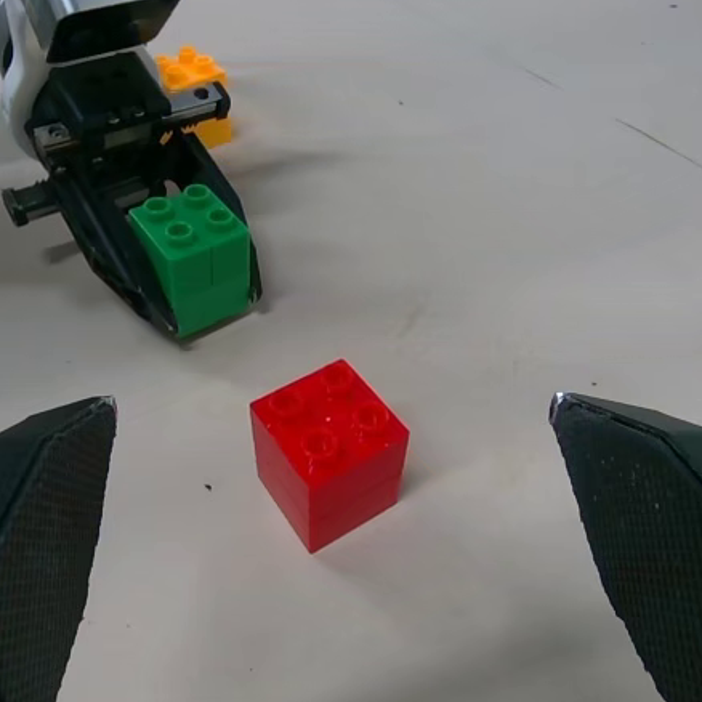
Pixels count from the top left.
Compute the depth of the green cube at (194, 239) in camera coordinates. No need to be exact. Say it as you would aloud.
Two hundred seven millimetres.
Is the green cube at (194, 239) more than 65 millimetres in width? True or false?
False.
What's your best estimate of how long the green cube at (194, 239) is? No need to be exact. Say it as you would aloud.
Forty-six millimetres.
